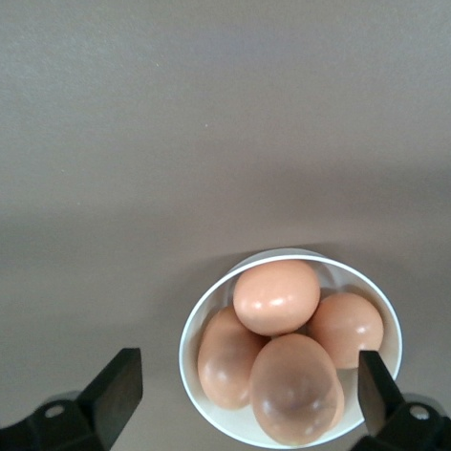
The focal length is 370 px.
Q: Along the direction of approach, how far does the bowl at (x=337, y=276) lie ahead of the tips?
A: approx. 5cm
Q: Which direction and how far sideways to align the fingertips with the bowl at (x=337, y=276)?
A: 5cm to the right
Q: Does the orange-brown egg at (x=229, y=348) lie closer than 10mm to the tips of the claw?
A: no
